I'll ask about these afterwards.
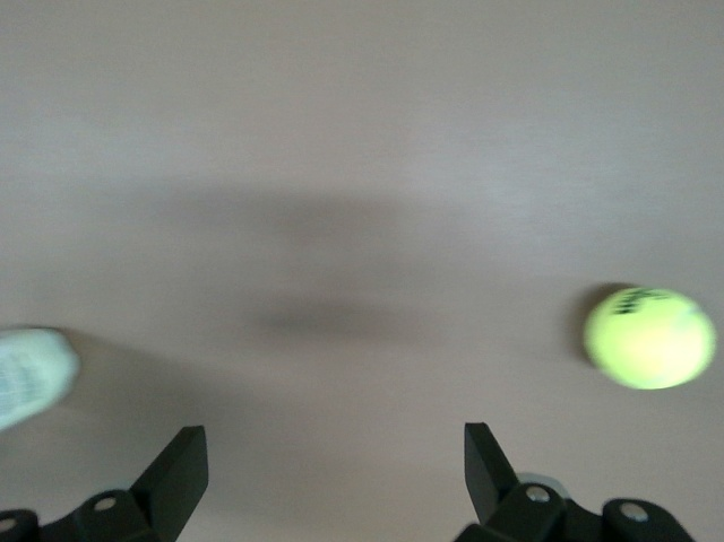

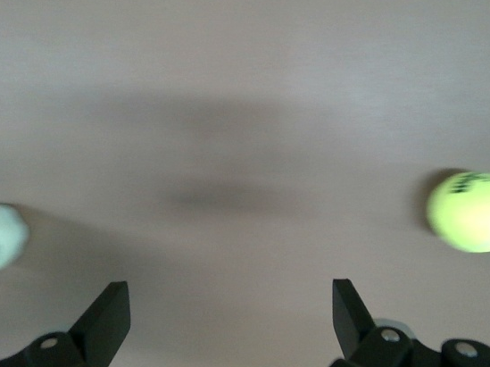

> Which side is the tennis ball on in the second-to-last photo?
right
